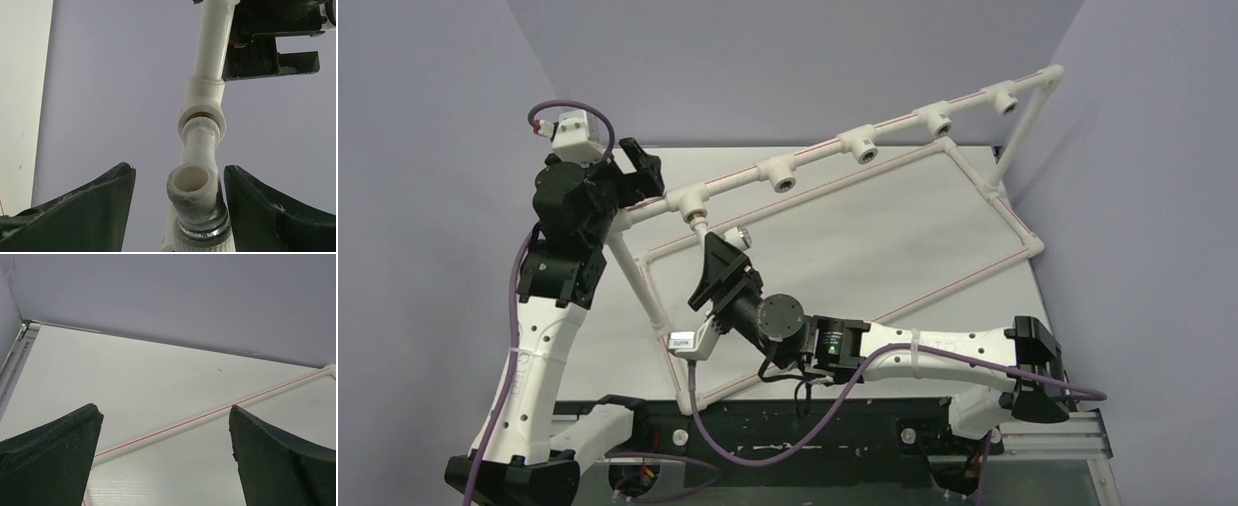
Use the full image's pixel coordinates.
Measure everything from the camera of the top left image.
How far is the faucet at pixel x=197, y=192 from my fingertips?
About 2.0in.
